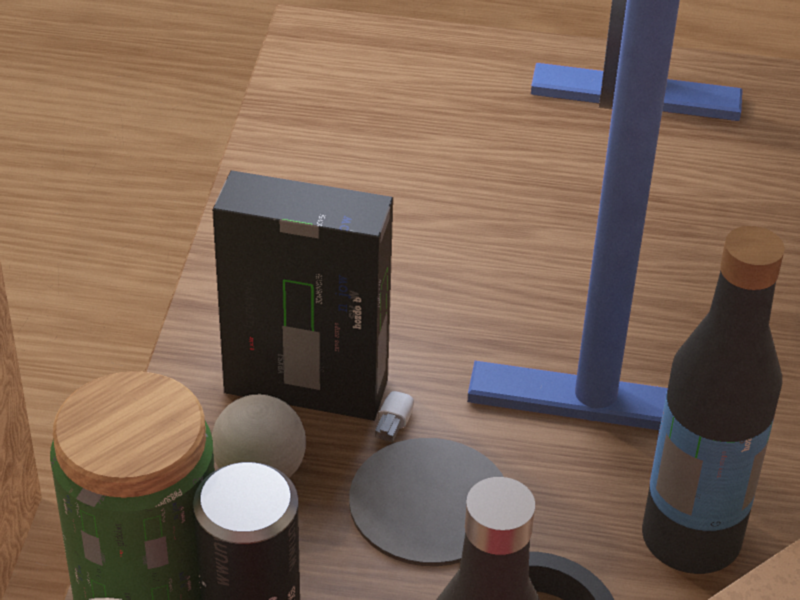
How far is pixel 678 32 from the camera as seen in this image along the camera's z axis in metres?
2.648

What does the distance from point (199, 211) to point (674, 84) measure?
106.9 centimetres

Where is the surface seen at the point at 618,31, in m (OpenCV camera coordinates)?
(0.131, -0.161, 1.068)

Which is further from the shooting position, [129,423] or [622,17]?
[622,17]

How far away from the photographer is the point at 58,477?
3.001ft

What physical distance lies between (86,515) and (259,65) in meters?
0.568

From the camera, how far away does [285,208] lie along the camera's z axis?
1.032 metres

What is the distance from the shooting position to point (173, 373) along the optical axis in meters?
1.150

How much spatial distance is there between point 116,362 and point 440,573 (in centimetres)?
114.7

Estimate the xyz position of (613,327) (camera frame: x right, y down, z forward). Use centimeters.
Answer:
(12.8, 1.7, 107.2)

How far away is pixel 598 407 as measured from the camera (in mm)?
1120

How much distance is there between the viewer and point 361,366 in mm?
1092

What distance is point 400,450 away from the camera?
1.101 m

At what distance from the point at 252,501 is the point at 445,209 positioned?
423 millimetres

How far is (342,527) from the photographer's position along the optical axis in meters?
1.061

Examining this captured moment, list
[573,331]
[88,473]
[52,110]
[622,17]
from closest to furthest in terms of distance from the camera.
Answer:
[88,473]
[622,17]
[573,331]
[52,110]

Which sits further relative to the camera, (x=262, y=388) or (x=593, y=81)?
(x=593, y=81)

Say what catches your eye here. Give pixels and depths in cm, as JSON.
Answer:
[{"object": "coaster", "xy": [417, 499], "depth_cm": 107.3}, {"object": "ball", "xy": [259, 434], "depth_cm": 104.3}]
